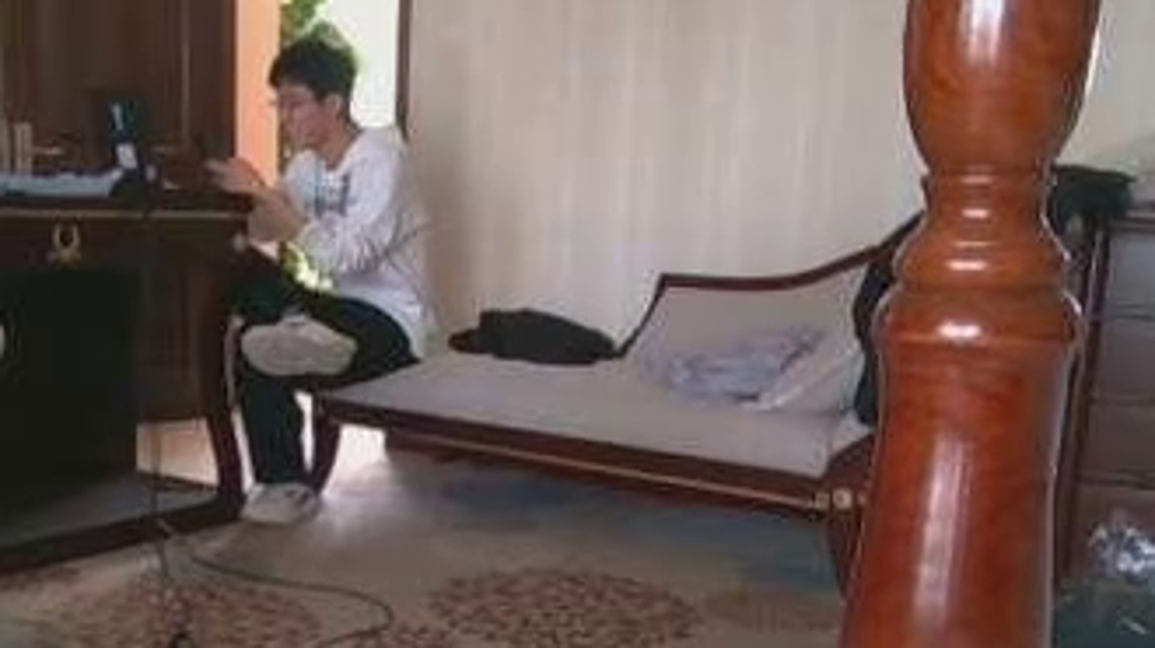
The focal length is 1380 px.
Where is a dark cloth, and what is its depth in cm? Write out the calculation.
Pixel: (509, 334)
Opposite edges: (456, 336), (603, 336)
Apparent size = 603 - 456 = 147 px
Physical size: about 44.8 cm
Distance = focal length * physical size / apparent size = 1380 * 44.8 / 147 = 420.6 cm
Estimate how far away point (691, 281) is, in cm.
388.7
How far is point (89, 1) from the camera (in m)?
4.455
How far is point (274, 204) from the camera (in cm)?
341.5
